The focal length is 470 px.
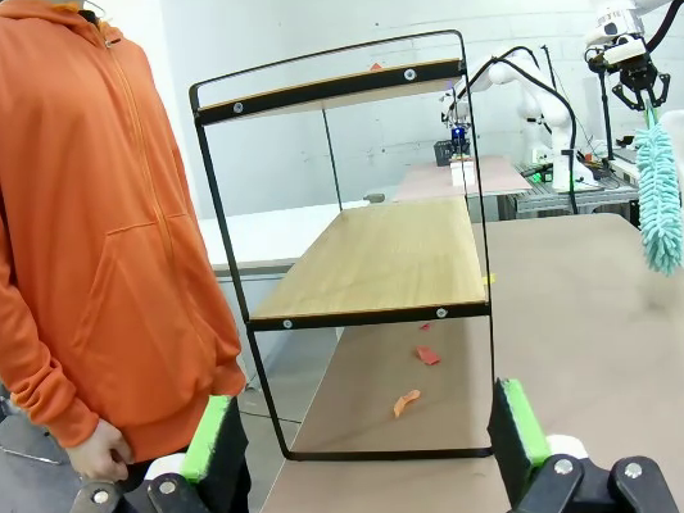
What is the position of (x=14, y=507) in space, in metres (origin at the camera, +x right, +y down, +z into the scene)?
(-1.433, 1.106, 1.463)

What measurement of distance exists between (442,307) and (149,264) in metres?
0.402

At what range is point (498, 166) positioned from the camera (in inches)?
91.28

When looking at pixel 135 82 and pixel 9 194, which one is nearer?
pixel 9 194

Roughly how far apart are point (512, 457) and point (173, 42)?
2.180 meters

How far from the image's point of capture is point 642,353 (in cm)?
48.2

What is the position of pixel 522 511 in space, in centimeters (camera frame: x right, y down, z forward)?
(3.5, 4.9, 7.6)

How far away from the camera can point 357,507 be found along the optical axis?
1.183 ft

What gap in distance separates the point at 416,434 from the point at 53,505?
1.881m

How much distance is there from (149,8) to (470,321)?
1.844 m

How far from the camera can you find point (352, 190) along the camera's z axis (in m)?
3.705

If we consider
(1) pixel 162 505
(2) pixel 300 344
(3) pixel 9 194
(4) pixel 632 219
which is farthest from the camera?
(2) pixel 300 344

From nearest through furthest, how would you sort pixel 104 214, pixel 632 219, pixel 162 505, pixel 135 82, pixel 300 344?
pixel 162 505
pixel 104 214
pixel 135 82
pixel 632 219
pixel 300 344

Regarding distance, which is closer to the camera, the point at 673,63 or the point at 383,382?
the point at 383,382

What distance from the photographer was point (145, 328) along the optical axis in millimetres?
564

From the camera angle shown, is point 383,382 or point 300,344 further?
point 300,344

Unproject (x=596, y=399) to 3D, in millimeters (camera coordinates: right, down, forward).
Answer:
(271, 151, 428)

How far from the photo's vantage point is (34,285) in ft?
1.558

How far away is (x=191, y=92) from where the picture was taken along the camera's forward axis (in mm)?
335

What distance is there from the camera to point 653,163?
59.4cm

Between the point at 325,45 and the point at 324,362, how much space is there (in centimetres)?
240.0

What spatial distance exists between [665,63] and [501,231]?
330.5 cm

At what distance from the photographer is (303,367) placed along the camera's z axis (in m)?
2.309
